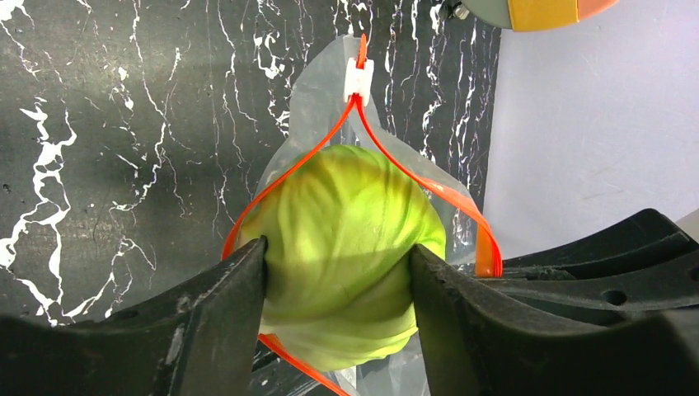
(1) how far the round green cabbage located at (x=348, y=214) from gripper fingers
Solution: 21mm
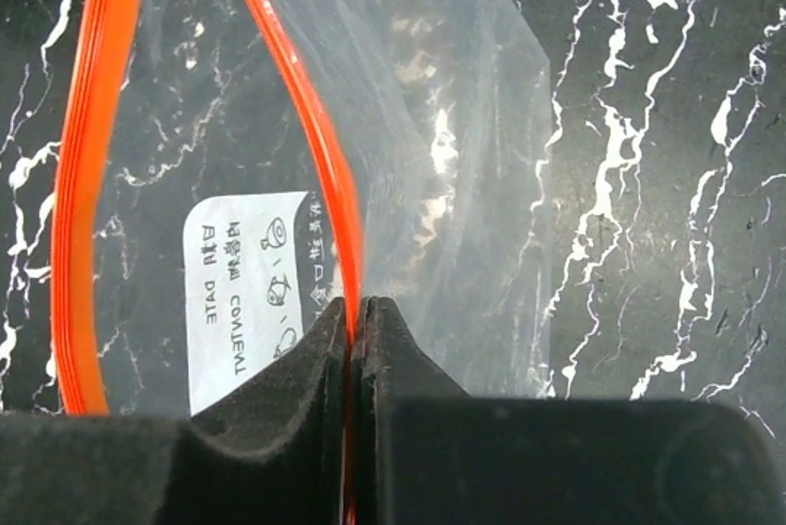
(2) how far the white label located at (x=241, y=291) from gripper fingers
Solution: 247mm
